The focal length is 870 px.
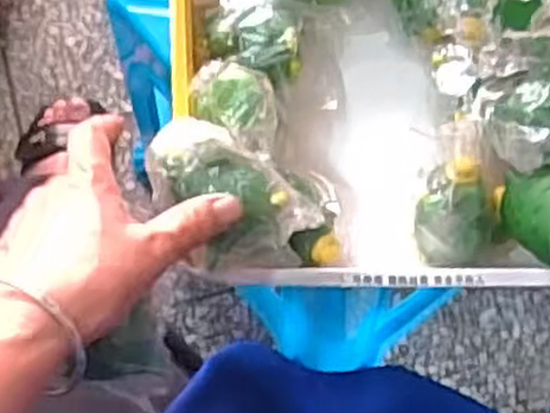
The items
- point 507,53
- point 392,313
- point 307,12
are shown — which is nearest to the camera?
point 507,53

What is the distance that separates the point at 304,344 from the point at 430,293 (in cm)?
13.9

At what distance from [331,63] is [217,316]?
516 mm

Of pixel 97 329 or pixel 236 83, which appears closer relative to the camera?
pixel 97 329

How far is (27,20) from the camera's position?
3.795 feet

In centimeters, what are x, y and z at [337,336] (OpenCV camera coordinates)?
(6.3, 12.9, 87.9)

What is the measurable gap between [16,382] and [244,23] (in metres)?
0.296

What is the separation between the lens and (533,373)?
100.2 centimetres

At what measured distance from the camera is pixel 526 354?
1.011 metres

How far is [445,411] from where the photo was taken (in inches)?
22.85

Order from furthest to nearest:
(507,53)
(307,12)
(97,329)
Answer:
1. (307,12)
2. (507,53)
3. (97,329)

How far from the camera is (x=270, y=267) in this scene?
0.493 m

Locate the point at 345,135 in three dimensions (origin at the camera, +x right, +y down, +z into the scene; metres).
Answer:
(0.049, -0.048, 0.594)

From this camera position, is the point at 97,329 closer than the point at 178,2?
Yes

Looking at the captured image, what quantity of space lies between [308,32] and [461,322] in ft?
1.802

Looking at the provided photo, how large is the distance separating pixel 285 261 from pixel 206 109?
0.337ft

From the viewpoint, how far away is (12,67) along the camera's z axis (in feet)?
3.730

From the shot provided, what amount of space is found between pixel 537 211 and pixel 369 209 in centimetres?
11.9

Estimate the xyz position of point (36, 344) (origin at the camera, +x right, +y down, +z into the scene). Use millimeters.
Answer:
(-93, 54, 354)

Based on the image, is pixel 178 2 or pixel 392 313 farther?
pixel 392 313

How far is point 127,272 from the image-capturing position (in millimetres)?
387

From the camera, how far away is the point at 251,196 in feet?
1.543

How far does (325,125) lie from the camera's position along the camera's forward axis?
23.17 inches
